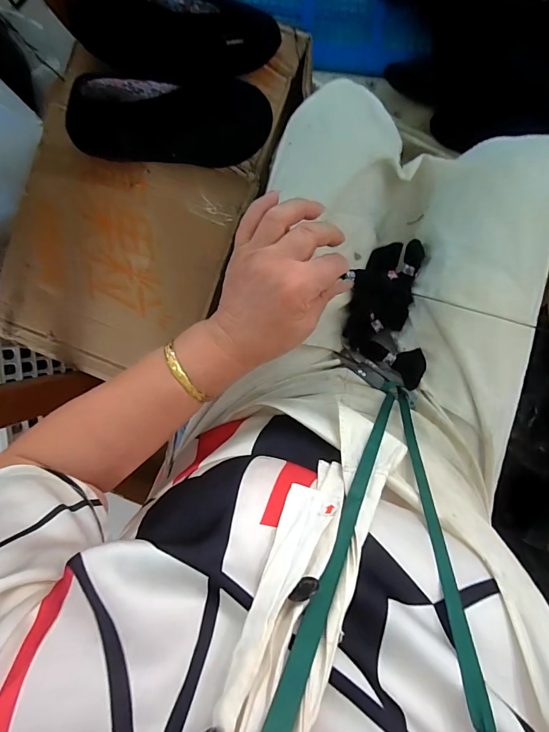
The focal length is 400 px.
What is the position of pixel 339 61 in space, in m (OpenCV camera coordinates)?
(0.125, -0.584, 0.761)

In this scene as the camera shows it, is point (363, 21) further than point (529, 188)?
Yes

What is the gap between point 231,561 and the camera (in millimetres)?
185

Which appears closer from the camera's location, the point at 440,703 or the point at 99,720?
the point at 99,720

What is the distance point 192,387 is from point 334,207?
0.23 m

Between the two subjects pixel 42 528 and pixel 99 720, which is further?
pixel 42 528

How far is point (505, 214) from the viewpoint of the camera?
384mm

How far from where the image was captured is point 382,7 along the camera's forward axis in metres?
0.75

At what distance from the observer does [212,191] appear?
0.56 m

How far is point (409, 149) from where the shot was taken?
0.77m

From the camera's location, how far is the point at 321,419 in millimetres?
327

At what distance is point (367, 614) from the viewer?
0.19 m

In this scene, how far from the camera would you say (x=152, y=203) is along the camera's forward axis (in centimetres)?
54.9

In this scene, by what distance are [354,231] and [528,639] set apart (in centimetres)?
35.9

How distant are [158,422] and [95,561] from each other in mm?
143

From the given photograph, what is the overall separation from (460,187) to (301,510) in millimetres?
386

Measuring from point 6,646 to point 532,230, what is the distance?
49.1cm

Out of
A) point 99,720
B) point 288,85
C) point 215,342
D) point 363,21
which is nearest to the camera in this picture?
point 99,720

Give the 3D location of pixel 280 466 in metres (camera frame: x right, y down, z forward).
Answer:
(0.004, 0.062, 0.245)

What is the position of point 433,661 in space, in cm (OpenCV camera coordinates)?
(7.3, 13.6, 18.2)

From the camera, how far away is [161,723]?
0.465 feet

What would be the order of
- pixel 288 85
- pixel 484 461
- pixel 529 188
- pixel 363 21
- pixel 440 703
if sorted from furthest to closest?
pixel 363 21, pixel 288 85, pixel 484 461, pixel 529 188, pixel 440 703

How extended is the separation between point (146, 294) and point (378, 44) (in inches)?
26.03
